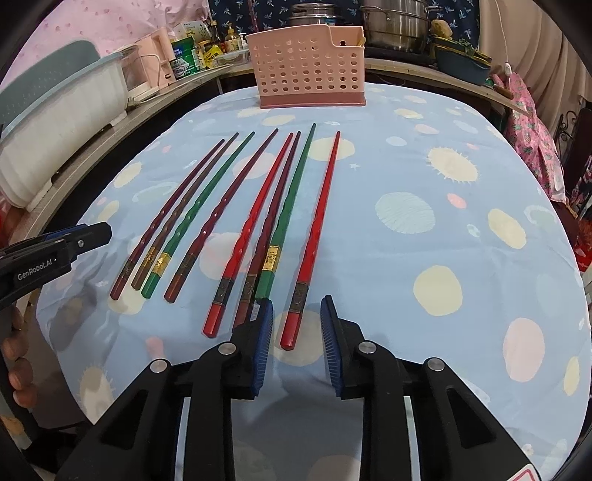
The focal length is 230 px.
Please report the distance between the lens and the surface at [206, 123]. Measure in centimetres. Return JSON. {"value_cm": 35.0}
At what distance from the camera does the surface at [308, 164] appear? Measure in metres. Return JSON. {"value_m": 0.215}
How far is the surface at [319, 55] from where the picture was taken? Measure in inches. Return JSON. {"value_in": 10.1}
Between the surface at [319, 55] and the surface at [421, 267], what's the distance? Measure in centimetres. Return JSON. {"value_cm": 33.3}
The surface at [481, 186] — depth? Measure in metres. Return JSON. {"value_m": 0.172}
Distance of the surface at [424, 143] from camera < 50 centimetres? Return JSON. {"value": true}
